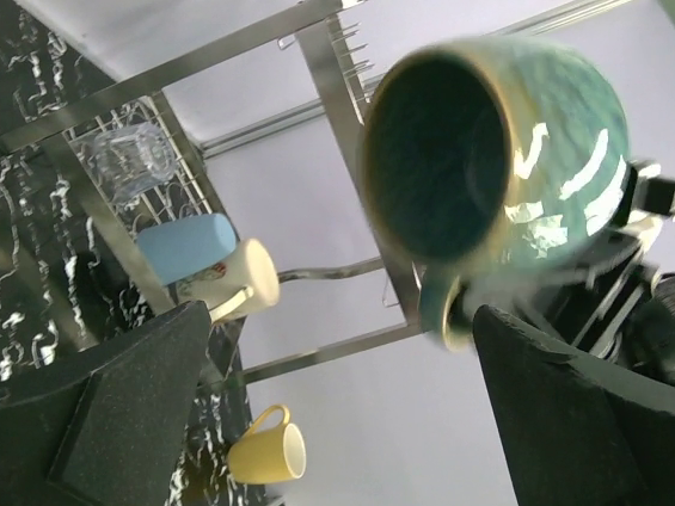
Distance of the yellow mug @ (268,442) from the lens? Estimated at 701 millimetres.
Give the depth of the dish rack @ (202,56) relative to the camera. Depth: 449 millimetres.
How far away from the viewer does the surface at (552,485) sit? 95 millimetres from the camera.
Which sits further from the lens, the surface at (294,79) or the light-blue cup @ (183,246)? The farther one is the surface at (294,79).
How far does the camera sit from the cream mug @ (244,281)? Depth: 617 millimetres.
